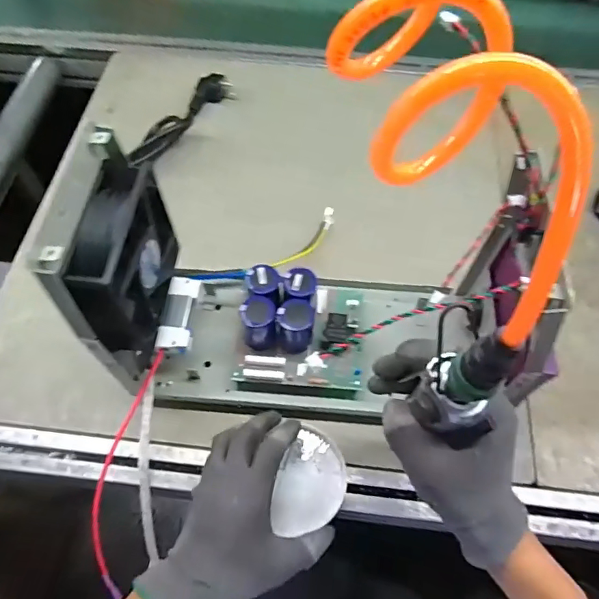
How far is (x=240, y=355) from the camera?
507 millimetres

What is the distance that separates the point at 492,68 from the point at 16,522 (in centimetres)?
103.8

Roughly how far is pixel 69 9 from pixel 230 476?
1.056 metres

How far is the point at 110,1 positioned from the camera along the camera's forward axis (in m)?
1.004

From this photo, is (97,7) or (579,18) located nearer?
(579,18)

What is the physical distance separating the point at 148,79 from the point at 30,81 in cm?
19.9

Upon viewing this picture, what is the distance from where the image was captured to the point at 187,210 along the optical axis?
604 mm

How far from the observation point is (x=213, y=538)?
37.4 centimetres

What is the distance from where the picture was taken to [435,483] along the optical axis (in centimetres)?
31.3

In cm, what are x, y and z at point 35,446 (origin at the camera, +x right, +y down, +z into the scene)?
(-26.7, 14.9, 49.3)

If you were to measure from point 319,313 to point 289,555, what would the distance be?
0.752ft

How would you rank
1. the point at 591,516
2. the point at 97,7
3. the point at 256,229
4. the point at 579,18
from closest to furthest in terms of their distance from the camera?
the point at 591,516, the point at 256,229, the point at 579,18, the point at 97,7

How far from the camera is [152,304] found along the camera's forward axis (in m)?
0.443

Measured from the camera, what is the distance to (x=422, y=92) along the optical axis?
14.8 cm

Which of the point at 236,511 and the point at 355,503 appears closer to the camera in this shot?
the point at 236,511

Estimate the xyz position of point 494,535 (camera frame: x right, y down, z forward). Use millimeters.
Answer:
(124, 150, 310)

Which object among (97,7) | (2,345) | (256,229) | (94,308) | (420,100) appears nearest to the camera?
(420,100)

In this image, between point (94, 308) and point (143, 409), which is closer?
point (94, 308)

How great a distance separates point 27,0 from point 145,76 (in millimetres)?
449

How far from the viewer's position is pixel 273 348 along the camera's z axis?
1.619 ft

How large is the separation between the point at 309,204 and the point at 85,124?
0.376 meters

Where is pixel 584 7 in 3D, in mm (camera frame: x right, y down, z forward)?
(524, -537, 894)

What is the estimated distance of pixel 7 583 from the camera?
0.850 m
